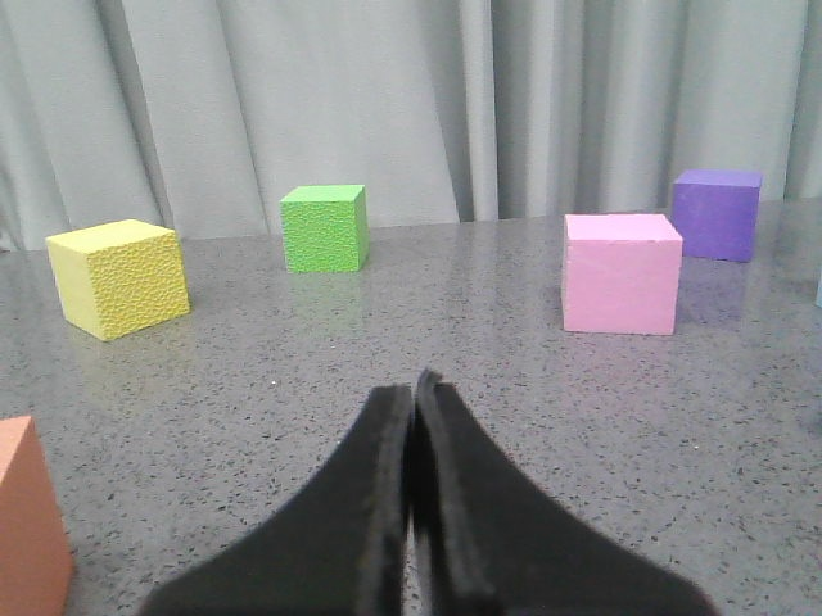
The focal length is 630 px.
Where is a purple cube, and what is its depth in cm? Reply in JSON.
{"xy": [714, 199], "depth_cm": 48.8}
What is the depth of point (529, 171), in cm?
66.3
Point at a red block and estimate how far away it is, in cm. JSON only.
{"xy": [35, 555], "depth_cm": 18.6}
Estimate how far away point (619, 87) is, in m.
0.640
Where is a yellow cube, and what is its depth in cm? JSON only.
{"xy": [118, 270], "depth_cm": 39.9}
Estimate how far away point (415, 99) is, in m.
0.612
